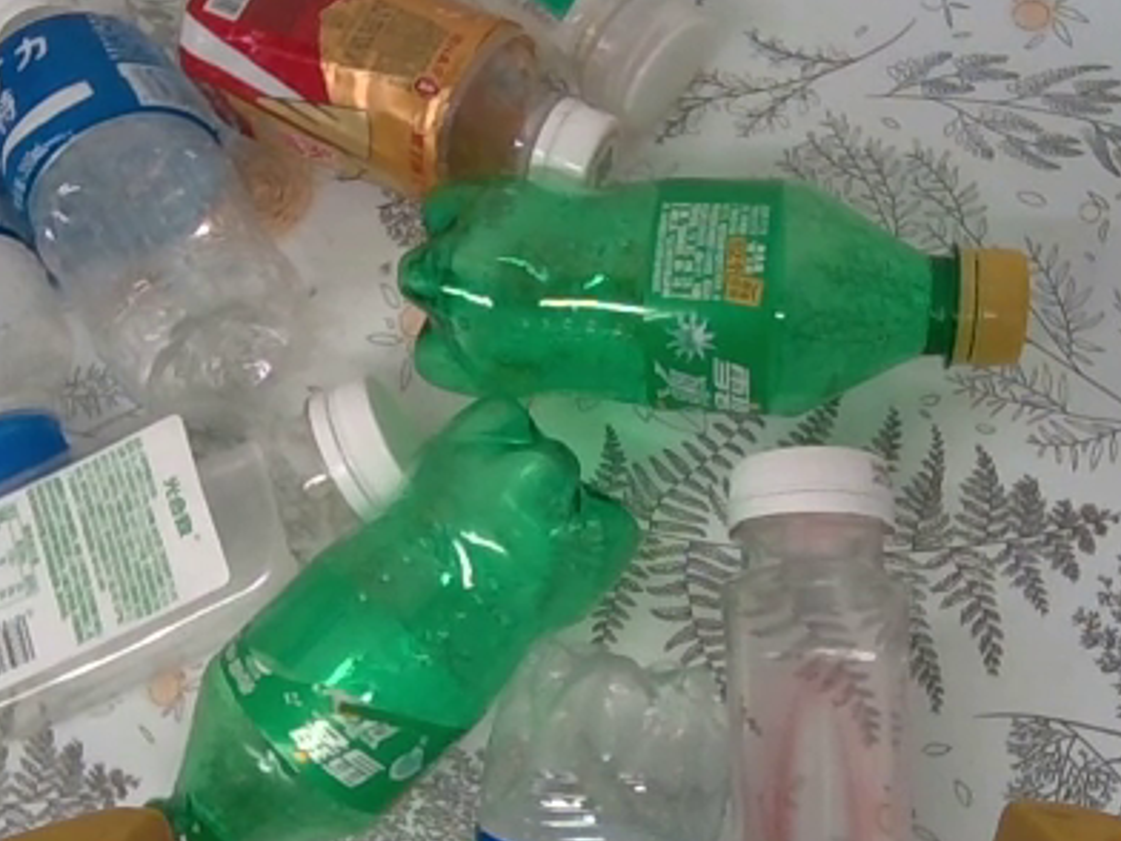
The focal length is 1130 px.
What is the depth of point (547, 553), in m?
0.277
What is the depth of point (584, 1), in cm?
32.4
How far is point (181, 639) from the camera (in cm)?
31.0
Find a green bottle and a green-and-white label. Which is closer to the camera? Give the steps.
Green bottle: pixel (710, 296), depth ~ 27.4 cm
Green-and-white label: pixel (101, 547), depth ~ 31.0 cm
Compare the depths: 27.4 < 31.0
Closer: green bottle
